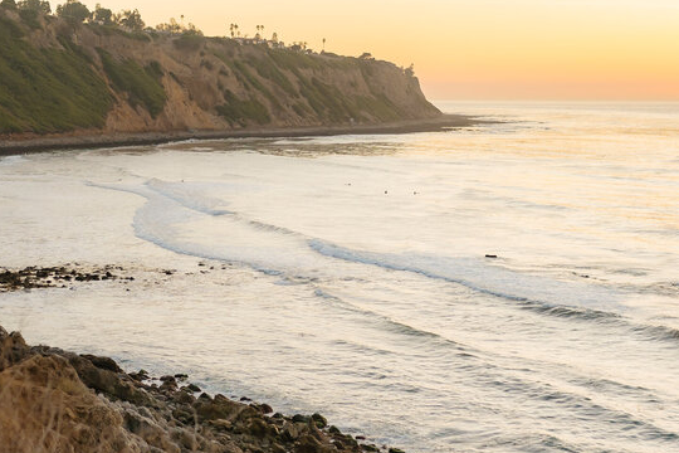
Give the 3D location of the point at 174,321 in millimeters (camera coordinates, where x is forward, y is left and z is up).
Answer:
(22570, 4350, -2459)

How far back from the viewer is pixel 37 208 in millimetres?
44535

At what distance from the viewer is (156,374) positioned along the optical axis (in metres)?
17.8

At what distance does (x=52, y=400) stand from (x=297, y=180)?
2302 inches

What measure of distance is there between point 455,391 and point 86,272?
15579 millimetres

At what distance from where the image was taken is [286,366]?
61.8 feet

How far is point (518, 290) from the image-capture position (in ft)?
88.2

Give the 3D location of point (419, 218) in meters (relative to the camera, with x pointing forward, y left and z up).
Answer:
(43.42, -3.95, 0.46)

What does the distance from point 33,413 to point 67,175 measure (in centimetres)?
6280

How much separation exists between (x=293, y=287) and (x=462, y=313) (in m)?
5.76

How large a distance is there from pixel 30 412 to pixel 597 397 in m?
14.1

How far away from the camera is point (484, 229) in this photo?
3972cm

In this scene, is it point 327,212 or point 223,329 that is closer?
point 223,329

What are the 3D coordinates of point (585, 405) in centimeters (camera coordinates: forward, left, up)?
(1667, -456, -330)

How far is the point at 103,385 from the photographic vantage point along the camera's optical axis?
14671mm

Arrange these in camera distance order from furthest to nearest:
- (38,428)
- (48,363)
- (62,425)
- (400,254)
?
(400,254) → (48,363) → (62,425) → (38,428)

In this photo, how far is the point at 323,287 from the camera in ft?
89.2

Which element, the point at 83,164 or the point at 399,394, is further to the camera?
the point at 83,164

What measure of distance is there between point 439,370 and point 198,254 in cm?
1605

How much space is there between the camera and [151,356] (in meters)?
19.2

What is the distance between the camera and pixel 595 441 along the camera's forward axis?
15.1 meters

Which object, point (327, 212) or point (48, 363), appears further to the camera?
point (327, 212)

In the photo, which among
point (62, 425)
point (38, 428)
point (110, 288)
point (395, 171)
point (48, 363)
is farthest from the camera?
point (395, 171)
